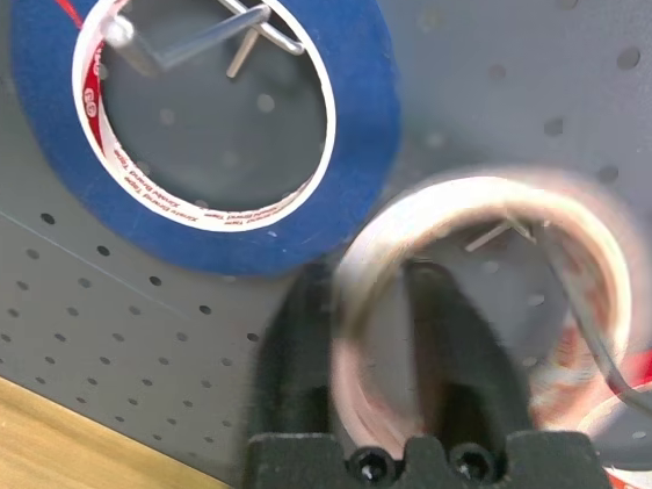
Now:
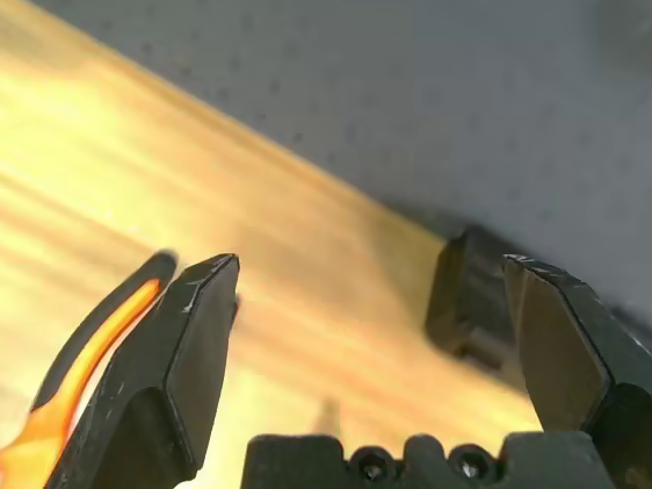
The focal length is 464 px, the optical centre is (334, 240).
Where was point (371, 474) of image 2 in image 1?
on the gripper
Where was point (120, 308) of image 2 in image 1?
out of view
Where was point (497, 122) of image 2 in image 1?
hidden
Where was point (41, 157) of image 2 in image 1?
out of view
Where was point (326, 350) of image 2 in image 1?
out of view
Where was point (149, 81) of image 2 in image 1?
out of view
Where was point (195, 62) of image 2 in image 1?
out of view
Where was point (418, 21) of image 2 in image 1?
[179, 334]
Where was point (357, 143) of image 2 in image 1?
[142, 411]
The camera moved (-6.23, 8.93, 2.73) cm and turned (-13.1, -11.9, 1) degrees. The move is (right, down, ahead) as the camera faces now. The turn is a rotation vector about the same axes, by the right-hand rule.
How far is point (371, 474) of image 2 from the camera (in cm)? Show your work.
Same point in image 1: it moves with the camera, so can't triangulate
Depth ≈ 6.0 cm
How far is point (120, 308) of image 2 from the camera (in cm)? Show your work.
Same point in image 1: out of view, so can't triangulate
Depth ≈ 19.3 cm
